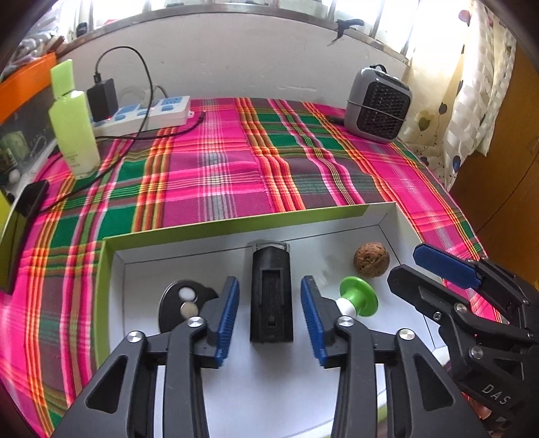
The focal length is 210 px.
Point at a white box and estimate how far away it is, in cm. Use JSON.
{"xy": [337, 223], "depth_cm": 16.6}
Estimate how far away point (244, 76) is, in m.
0.376
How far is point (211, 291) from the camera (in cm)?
12.2
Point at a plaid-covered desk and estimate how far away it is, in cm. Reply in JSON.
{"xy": [235, 161], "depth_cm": 21.2}
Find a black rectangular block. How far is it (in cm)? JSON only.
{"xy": [271, 296], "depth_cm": 11.7}
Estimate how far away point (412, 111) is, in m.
0.441
